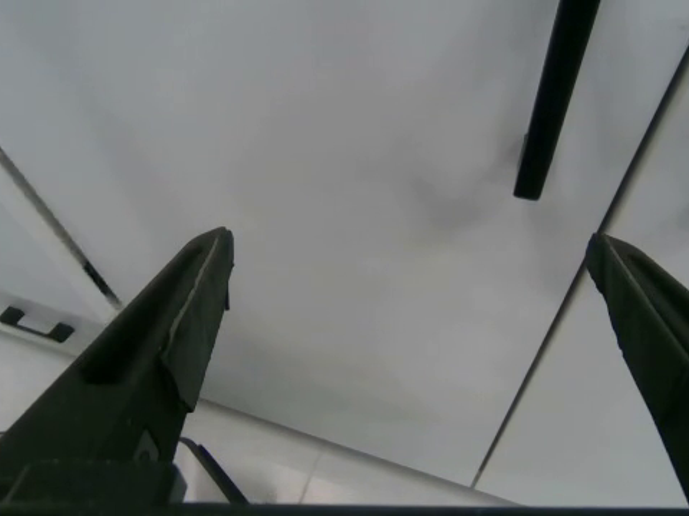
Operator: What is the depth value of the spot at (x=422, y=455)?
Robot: I'd say 531 mm.
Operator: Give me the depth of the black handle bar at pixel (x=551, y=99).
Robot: About 163 mm from the camera.
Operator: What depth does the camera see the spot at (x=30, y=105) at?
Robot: I'd estimate 309 mm.
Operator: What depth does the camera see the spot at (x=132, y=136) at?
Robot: Roughly 297 mm from the viewpoint.
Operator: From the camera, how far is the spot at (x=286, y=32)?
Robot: It's about 202 mm away.
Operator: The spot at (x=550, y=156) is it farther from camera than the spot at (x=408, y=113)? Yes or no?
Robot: No.
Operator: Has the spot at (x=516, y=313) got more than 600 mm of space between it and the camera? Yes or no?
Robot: No.
